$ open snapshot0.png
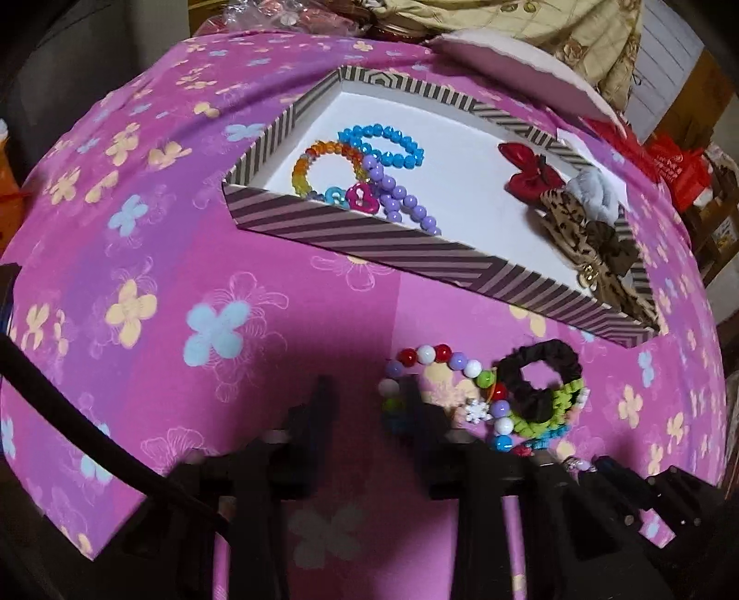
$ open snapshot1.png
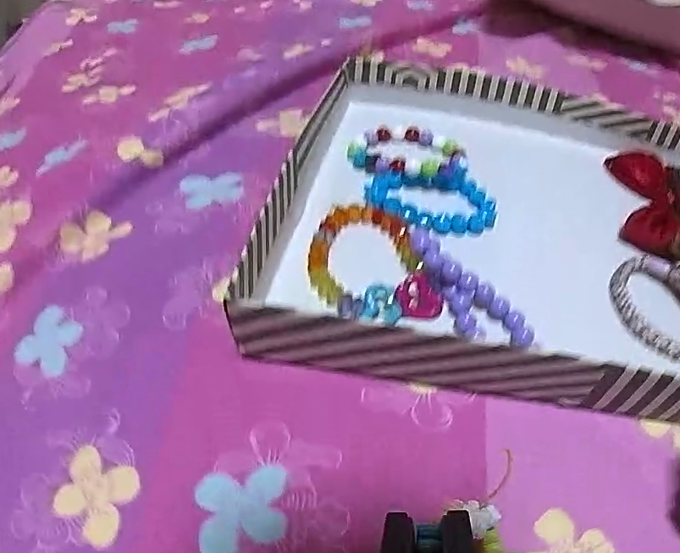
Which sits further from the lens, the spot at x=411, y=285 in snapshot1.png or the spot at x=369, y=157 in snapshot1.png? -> spot at x=369, y=157 in snapshot1.png
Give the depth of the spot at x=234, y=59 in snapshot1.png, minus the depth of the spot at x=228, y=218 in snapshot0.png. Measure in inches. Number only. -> 11.0
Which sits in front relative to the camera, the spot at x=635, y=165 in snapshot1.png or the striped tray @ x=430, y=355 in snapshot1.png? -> striped tray @ x=430, y=355 in snapshot1.png
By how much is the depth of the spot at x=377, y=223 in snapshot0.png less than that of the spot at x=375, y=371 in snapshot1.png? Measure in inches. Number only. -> 3.1
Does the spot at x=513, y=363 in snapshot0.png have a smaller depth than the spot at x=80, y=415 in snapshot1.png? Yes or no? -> Yes
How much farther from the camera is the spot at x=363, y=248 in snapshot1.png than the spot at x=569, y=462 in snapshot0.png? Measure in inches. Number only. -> 5.3
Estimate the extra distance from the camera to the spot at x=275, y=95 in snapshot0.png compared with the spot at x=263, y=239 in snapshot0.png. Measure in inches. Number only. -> 3.0
